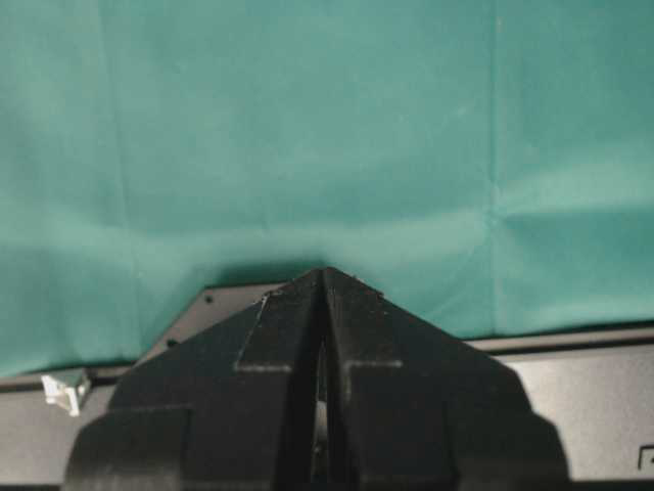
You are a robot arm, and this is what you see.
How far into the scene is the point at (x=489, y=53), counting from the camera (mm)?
403 millimetres.
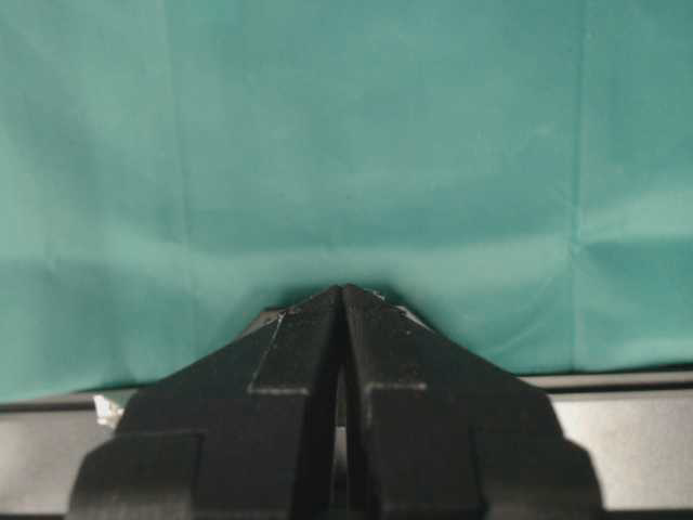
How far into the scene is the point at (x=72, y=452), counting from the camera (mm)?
487 millimetres.
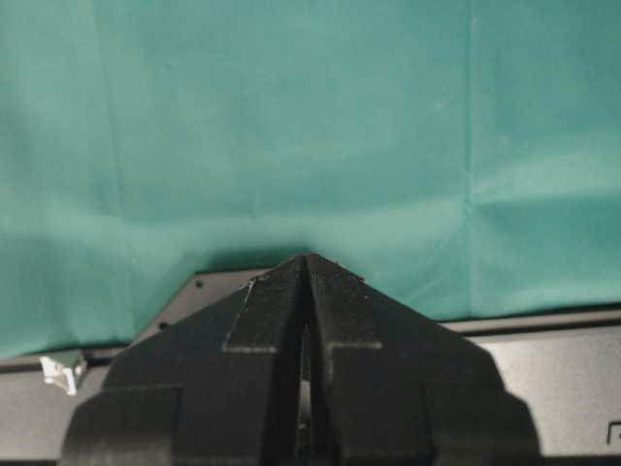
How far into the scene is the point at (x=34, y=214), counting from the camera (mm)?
429 millimetres.
